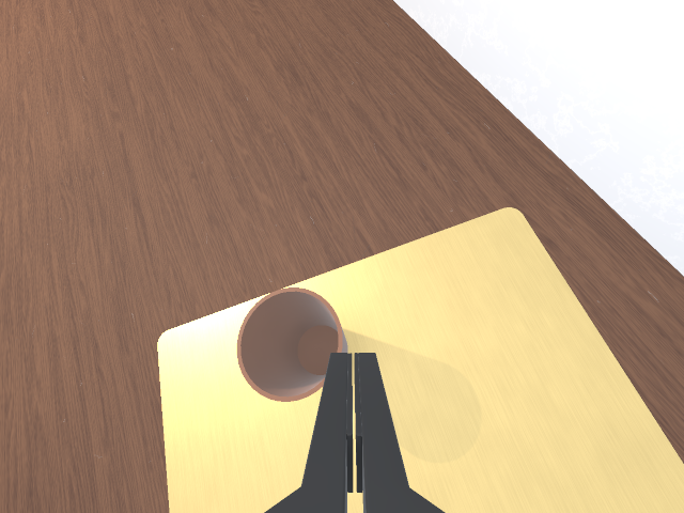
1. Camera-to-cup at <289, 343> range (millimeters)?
~284 millimetres
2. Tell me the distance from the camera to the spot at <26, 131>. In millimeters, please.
~506 millimetres
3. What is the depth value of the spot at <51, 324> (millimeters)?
~366 millimetres
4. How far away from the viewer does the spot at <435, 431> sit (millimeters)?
~262 millimetres
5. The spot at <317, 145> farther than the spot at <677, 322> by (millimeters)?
~132 millimetres
